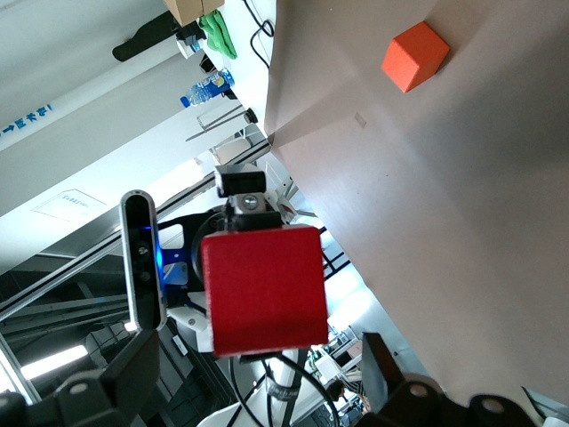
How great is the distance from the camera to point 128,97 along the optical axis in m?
2.88

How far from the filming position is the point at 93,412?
0.10m

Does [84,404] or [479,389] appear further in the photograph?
[479,389]

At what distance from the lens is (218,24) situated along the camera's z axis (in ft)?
3.47

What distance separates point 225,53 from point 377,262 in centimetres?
82.9

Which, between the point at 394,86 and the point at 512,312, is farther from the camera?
the point at 512,312

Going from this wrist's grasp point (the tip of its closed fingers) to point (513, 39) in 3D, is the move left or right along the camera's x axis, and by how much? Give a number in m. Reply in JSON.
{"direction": "right", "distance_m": 0.231}

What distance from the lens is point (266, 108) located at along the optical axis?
1.16 metres

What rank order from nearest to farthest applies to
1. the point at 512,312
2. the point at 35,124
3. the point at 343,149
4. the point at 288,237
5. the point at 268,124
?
the point at 288,237 < the point at 512,312 < the point at 343,149 < the point at 268,124 < the point at 35,124

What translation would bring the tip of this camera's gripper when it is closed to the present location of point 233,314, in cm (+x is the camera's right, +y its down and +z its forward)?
(-2.1, -0.1, 4.0)

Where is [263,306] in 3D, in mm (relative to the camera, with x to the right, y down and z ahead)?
(-14, 55, 206)

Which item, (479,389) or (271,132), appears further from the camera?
(271,132)

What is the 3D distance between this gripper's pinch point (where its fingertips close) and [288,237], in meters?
0.07

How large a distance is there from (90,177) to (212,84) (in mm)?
2167

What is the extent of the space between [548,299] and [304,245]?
47.0cm

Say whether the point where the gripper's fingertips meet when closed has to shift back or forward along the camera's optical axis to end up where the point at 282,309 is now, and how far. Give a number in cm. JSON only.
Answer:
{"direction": "forward", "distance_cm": 4.4}

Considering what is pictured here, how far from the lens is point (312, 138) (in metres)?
0.95

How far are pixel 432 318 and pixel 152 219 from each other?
0.84 metres

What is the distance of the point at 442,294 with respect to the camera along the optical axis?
0.79 metres

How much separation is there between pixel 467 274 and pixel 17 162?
10.781 ft

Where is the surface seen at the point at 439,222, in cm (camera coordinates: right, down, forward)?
(28.0, 1.5, 62.8)

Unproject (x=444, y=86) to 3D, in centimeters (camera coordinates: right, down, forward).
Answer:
(20.3, -16.4, 43.8)

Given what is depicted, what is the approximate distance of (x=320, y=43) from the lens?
2.088ft

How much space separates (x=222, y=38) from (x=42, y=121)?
8.005 ft

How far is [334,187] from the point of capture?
101.1cm

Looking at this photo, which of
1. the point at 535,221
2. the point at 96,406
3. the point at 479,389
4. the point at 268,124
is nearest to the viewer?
the point at 96,406

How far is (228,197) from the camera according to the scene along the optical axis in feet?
0.98
